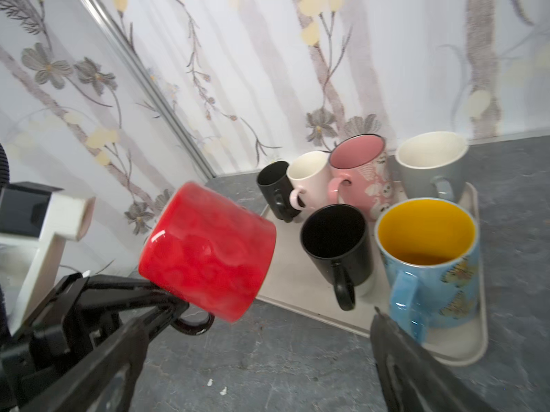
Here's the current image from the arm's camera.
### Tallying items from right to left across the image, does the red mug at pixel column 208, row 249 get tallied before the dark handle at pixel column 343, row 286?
no

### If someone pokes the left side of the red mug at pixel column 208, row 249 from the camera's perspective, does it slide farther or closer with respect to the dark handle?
closer

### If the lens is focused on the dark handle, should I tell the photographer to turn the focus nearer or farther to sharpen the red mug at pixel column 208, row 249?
nearer

